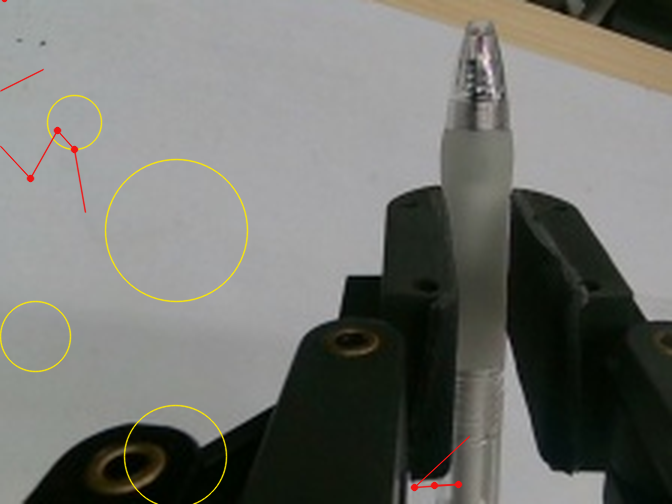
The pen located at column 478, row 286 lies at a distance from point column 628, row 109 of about 335 millimeters.
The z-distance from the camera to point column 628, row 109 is 381 millimeters.
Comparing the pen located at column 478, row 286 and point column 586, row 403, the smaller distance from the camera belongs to point column 586, row 403.
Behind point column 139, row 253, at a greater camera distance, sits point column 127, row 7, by 72 millimeters.
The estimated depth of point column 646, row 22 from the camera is 1869 millimeters.
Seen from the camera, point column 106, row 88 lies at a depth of 273 millimeters.
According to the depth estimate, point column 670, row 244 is 317 millimeters from the camera.
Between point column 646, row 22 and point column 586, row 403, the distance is 2141 millimeters.
